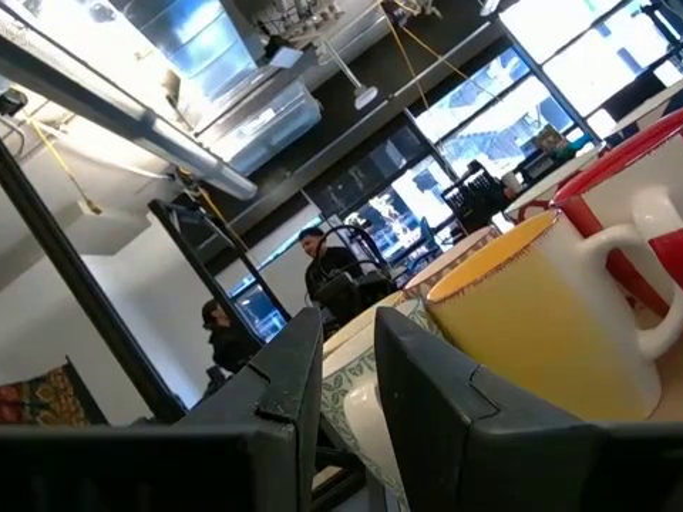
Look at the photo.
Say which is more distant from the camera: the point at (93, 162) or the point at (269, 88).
The point at (269, 88).
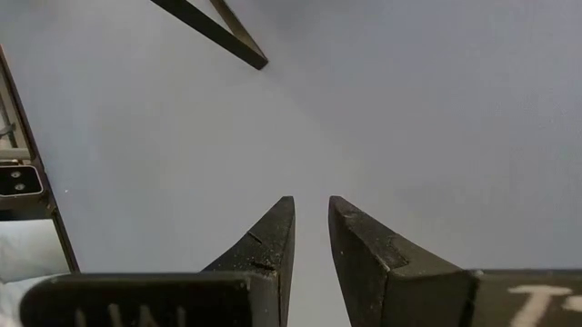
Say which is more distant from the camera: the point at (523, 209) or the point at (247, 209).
The point at (247, 209).
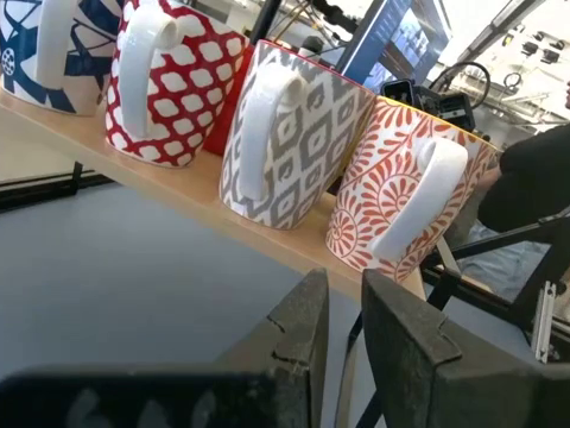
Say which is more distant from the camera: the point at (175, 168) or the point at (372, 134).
The point at (175, 168).
